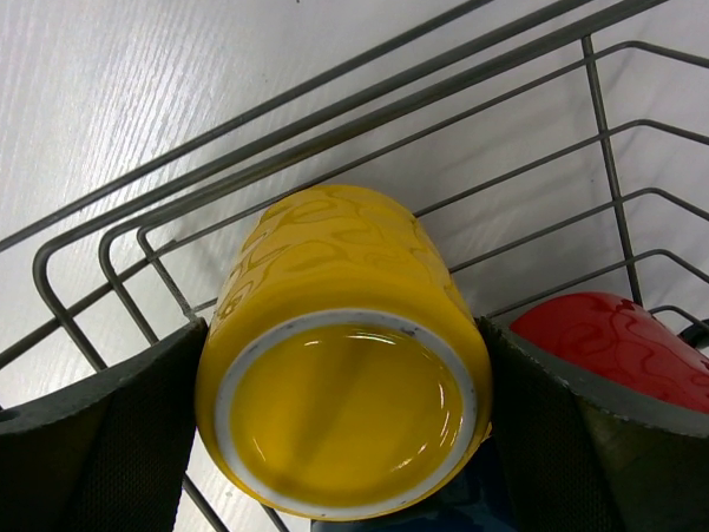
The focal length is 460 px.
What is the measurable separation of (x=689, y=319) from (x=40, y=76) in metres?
0.323

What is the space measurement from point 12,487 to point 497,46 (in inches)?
8.12

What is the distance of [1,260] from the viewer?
8.24 inches

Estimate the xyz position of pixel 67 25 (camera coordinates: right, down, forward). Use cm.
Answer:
(-11.2, -9.4, 17.7)

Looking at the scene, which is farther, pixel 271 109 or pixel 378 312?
pixel 271 109

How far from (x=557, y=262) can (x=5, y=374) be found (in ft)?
0.934

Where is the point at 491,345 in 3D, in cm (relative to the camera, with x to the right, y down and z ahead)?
(3.9, 2.2, 13.2)

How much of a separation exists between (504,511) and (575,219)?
0.443 feet

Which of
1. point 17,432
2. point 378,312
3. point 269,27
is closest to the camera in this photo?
point 17,432

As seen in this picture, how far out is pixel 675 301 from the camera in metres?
0.242

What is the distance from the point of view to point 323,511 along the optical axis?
131 millimetres

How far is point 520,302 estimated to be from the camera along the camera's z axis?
0.232 metres

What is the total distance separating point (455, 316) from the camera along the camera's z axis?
0.379 feet

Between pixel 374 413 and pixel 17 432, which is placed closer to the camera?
pixel 17 432

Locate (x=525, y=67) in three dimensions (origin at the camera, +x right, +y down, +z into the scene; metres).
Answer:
(0.072, -0.084, 0.194)

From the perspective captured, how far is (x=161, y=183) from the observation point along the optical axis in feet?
0.661

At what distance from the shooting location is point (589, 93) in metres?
0.199

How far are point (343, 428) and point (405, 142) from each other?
0.128 metres

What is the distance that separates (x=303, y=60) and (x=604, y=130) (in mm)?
134

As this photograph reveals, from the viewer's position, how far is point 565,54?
19.3 cm

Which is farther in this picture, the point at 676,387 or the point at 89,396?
the point at 676,387

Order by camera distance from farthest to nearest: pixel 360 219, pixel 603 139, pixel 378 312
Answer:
pixel 603 139 → pixel 360 219 → pixel 378 312

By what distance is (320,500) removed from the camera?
0.130 m
